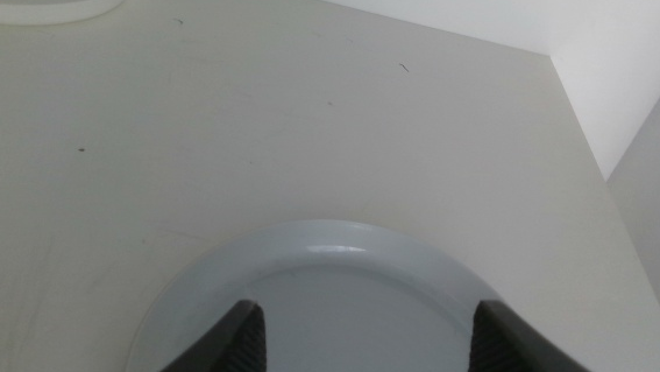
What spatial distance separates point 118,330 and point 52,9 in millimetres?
318

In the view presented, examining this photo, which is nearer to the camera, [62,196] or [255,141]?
[62,196]

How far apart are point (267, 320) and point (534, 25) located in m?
0.488

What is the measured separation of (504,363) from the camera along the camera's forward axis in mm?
96

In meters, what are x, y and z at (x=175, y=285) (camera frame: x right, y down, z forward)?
(-0.072, 0.046, 0.247)

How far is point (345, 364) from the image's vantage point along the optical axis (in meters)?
0.245

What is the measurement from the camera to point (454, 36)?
1.937ft

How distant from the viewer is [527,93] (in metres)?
0.516

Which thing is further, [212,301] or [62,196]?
[62,196]

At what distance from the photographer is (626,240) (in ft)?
1.214

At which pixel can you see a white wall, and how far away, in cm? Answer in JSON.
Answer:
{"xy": [659, 114], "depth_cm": 61.8}

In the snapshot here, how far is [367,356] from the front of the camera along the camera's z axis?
9.84 inches

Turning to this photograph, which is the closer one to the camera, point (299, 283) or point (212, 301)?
point (212, 301)

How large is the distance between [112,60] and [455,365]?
338 mm

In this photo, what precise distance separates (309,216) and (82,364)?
0.484 feet

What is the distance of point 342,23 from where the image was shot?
1.830 ft

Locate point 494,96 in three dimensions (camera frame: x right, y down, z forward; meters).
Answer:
(0.156, -0.085, 0.500)

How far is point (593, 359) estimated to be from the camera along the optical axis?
28.4cm
